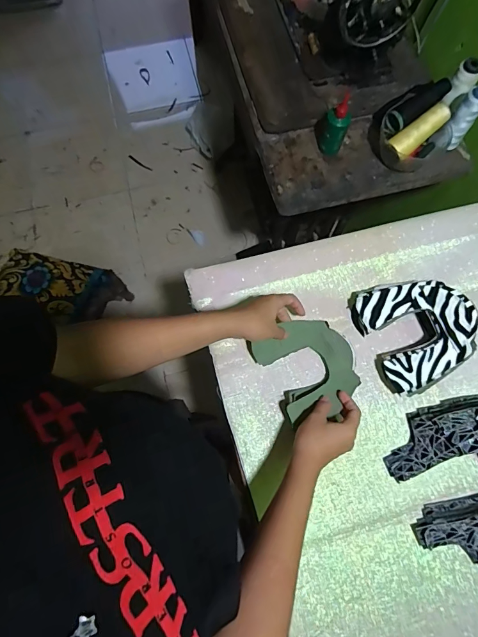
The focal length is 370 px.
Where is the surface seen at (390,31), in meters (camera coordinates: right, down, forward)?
(0.265, -0.500, 0.625)

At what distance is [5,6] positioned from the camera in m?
1.812

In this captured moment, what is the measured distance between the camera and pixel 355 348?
586 millimetres

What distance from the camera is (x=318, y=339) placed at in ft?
1.912

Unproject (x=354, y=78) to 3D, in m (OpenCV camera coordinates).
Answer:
(0.232, -0.482, 0.721)

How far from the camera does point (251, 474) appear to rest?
0.526 metres

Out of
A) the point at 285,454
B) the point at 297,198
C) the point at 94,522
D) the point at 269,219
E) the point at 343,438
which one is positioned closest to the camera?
the point at 94,522

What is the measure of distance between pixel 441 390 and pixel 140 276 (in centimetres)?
113.8

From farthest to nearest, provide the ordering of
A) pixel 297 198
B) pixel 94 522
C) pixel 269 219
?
pixel 269 219 > pixel 297 198 > pixel 94 522

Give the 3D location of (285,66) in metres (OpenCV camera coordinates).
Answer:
(0.097, -0.516, 0.738)

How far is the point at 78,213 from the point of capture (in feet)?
4.925

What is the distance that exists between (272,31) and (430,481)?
90.1 cm

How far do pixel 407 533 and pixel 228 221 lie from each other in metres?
1.231

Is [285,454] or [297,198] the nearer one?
[285,454]

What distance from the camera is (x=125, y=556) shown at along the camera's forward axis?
0.647 feet

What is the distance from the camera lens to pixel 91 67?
1.554 meters

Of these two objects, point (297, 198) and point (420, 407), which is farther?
point (297, 198)

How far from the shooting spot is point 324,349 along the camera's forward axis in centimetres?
57.9

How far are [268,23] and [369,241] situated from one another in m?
0.545

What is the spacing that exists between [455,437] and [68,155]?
1.758 meters

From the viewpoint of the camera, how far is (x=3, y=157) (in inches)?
61.23

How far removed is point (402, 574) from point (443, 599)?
55 mm
